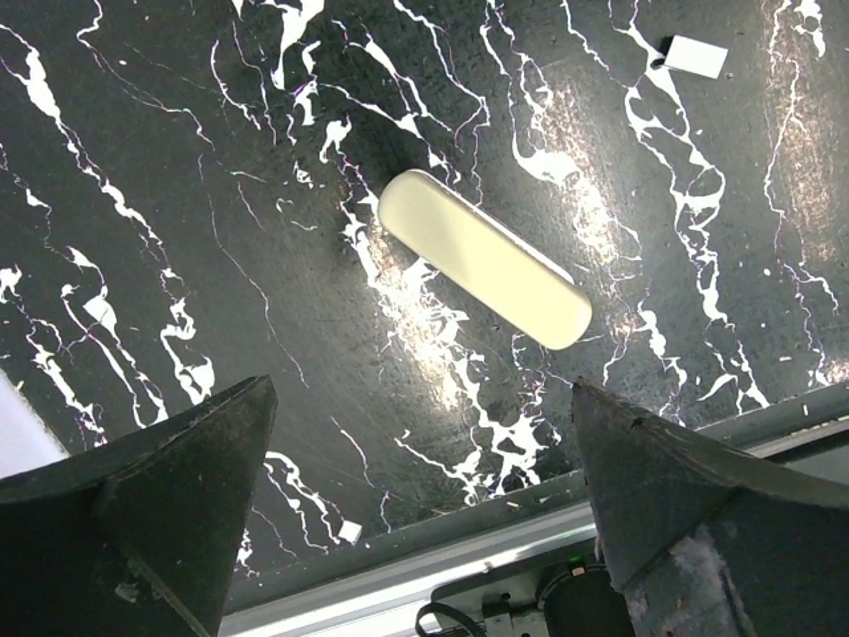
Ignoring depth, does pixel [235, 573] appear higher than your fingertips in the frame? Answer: No.
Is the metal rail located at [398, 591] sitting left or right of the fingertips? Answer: Left for the metal rail located at [398, 591].
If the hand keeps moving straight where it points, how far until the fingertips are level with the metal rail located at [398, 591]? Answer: About 0.5 cm, forward only.
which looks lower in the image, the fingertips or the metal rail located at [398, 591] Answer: In the image, the metal rail located at [398, 591] appears lower than the fingertips.
